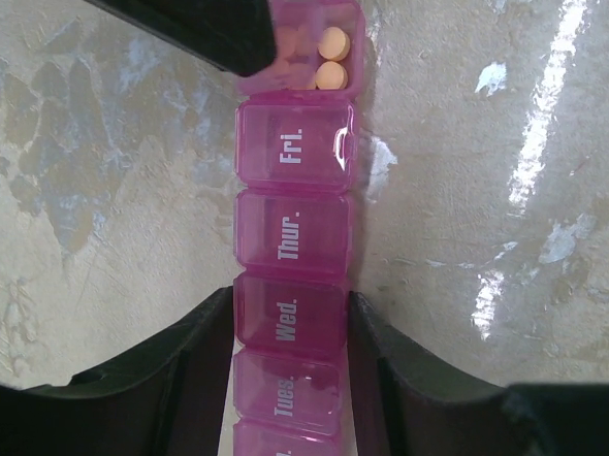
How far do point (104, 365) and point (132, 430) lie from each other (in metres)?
0.025

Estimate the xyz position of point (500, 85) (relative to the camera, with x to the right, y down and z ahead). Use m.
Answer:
(0.064, -0.046, 0.129)

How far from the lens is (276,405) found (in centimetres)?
14.0

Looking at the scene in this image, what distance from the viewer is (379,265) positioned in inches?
5.82

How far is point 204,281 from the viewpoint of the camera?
6.59 inches

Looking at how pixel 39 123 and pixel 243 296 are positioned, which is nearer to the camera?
pixel 243 296

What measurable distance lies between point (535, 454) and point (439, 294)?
0.386 ft

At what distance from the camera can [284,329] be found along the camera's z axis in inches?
5.30

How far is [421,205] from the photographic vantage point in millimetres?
141

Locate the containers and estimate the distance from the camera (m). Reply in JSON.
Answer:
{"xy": [291, 223], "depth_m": 0.129}

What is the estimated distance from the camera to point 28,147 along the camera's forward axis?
0.180m

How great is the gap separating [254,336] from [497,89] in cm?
11.5

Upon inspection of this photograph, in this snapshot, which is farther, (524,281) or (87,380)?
(524,281)

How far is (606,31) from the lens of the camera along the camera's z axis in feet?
0.391

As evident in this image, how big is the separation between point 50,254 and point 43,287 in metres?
0.017

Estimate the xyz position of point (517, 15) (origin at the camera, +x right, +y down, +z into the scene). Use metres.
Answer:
(0.067, -0.067, 0.124)

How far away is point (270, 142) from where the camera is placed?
0.418ft

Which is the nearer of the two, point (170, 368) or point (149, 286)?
point (170, 368)
